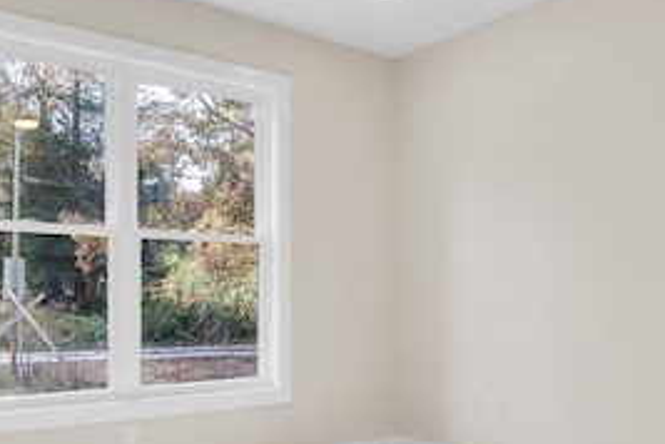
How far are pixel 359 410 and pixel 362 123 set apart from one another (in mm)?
1958

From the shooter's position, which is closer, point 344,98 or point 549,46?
point 549,46

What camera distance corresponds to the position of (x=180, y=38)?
4327 mm

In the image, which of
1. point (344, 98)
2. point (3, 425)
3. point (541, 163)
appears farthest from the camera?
point (344, 98)

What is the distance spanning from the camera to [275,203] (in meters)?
4.66

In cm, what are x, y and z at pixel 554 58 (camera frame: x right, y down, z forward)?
(126, -90, 417)

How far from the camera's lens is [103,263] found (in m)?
4.02

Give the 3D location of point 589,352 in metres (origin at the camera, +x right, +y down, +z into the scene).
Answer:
(1.39, 0.71, 3.79)

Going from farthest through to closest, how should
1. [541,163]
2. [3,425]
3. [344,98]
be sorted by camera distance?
[344,98] > [541,163] > [3,425]

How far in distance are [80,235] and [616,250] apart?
2822 mm

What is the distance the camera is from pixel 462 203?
466 cm

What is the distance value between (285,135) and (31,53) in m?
1.48

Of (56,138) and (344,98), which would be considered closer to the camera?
(56,138)

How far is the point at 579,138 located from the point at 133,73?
8.10ft

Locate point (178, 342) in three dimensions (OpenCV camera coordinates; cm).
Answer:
(-89, 72, 424)

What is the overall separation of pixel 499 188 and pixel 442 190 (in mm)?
493

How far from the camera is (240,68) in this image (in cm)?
453

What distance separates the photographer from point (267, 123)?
15.6ft

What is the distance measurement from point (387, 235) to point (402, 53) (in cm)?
125

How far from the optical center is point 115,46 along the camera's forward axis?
4068 mm

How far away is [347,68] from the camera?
16.6 feet

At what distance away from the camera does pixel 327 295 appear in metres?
4.77
